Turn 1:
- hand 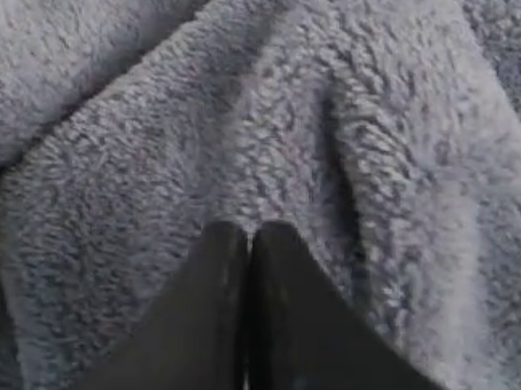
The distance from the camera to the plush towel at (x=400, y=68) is 14.4 centimeters.
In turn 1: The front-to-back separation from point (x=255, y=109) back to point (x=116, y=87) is 2.5 centimeters.
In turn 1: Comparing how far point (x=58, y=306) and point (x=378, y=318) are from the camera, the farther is point (x=58, y=306).
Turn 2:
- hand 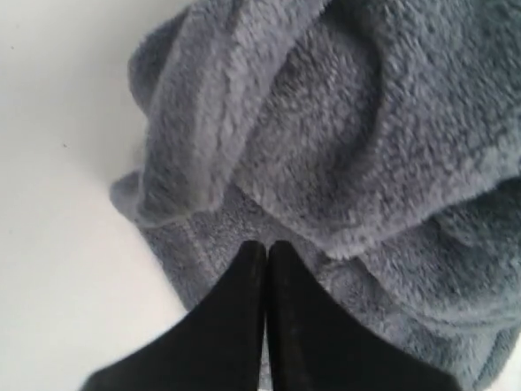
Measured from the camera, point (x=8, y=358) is 23.6 centimeters away.
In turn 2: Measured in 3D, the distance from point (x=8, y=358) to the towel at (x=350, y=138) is 21.7 centimeters.
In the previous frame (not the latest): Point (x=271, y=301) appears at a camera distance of 9.3 centimeters.
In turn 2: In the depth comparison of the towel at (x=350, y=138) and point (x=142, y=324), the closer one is the towel at (x=350, y=138).
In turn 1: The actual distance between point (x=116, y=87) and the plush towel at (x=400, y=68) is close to 6.5 centimeters.
